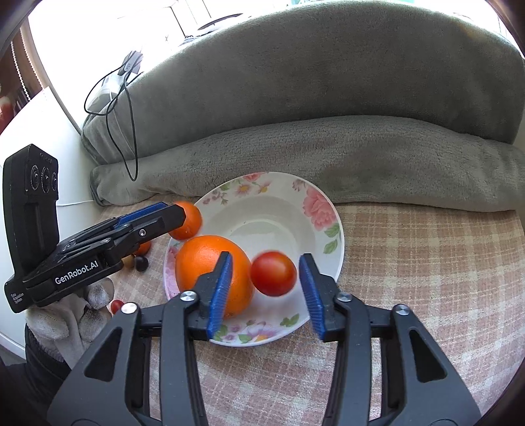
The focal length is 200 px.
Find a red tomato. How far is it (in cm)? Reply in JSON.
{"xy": [273, 274], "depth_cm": 12.0}
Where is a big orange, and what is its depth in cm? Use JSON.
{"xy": [203, 262], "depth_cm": 13.7}
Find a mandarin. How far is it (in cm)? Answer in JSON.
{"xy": [190, 220], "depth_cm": 17.8}
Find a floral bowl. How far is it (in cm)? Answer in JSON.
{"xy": [323, 210], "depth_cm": 17.5}
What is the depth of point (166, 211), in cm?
14.3
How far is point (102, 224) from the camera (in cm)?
14.8
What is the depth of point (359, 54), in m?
0.124
